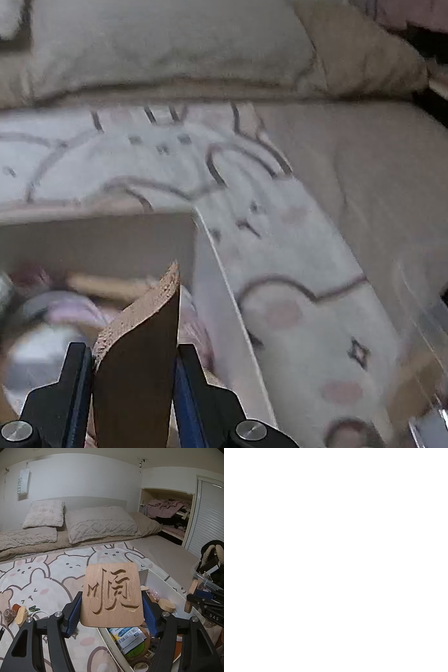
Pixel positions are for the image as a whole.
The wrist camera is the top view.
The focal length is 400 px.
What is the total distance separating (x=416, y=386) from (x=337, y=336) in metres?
0.164

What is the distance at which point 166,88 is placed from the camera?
0.821 meters

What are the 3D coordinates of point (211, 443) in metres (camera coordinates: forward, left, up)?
(0.070, 0.001, -0.042)

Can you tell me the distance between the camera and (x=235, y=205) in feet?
1.800

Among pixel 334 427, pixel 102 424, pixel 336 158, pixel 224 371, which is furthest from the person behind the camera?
pixel 336 158

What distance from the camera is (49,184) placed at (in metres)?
0.539

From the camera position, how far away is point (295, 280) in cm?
44.9

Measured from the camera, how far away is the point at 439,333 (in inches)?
6.58

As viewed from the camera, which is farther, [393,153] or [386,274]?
[393,153]

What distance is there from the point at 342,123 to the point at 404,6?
531 mm

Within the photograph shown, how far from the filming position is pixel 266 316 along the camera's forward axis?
403 millimetres

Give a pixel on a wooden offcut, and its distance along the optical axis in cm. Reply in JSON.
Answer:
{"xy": [139, 384], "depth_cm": 10.7}

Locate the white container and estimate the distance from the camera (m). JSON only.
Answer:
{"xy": [219, 288], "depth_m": 0.290}

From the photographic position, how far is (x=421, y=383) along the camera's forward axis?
0.228 meters

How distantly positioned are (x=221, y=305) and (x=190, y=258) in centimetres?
9.1

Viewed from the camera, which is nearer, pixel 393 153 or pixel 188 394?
pixel 188 394

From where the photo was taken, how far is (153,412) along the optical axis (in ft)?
0.354

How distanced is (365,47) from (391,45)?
0.095m

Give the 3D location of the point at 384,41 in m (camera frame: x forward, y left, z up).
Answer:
(0.963, -0.466, 0.499)
